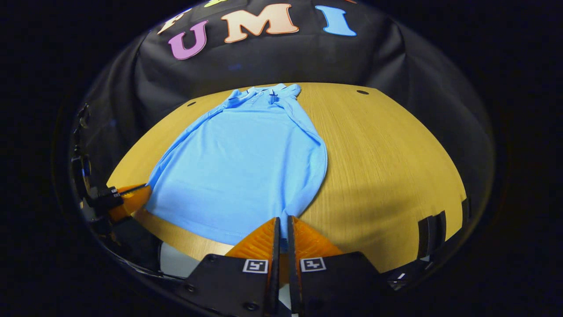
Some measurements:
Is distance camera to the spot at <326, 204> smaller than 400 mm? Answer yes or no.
yes
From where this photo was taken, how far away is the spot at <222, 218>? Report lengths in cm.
16.1 cm
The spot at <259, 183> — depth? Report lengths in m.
0.199 m
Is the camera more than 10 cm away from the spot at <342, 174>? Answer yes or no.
yes
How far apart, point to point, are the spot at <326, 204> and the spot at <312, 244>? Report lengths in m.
0.079 m
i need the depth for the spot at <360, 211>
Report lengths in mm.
148 mm
